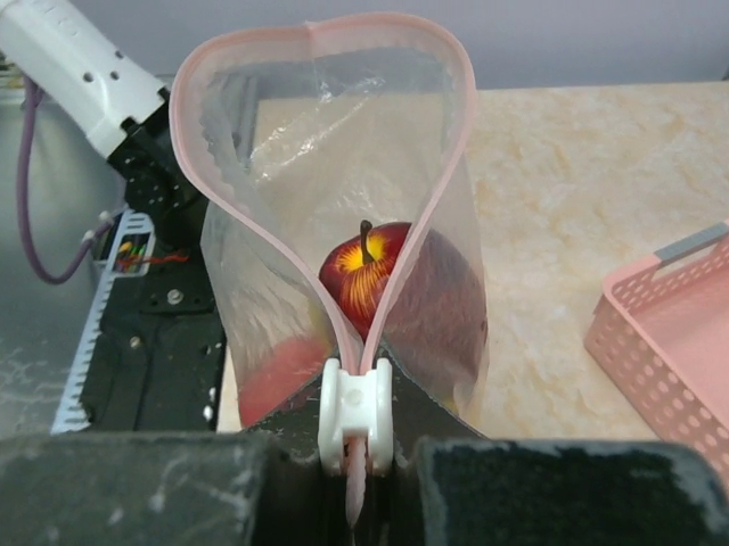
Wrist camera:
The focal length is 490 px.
The 3D distance between the spot at (229, 412) and the spot at (663, 251) comes to 38 centimetres.
The spot at (220, 414) lies at a distance from the spot at (682, 67) of about 81 centimetres.
The distance of the spot at (38, 87) from the spot at (149, 146) is about 10 centimetres.
The spot at (38, 87) appears at a camera distance of 39 centimetres.
The spot at (229, 412) is at a depth of 41 centimetres.
The spot at (682, 67) appears at a camera distance of 73 centimetres.
Comparing how far the spot at (54, 131) and the spot at (663, 251) are from the camera, the nearer is the spot at (663, 251).
